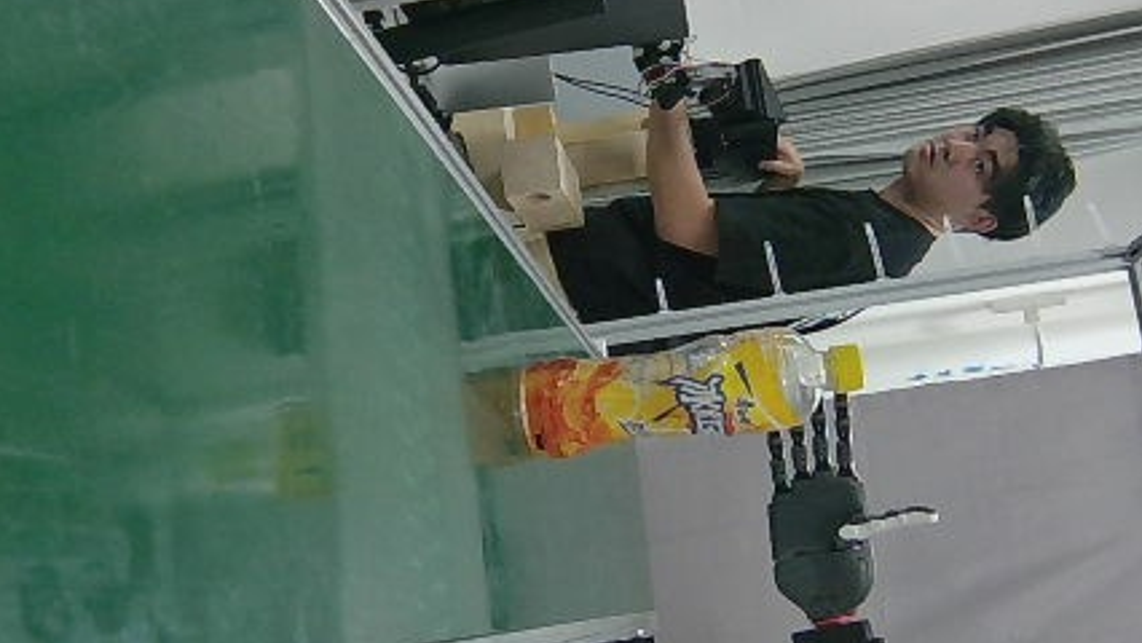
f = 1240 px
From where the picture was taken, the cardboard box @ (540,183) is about 1.964 metres away.
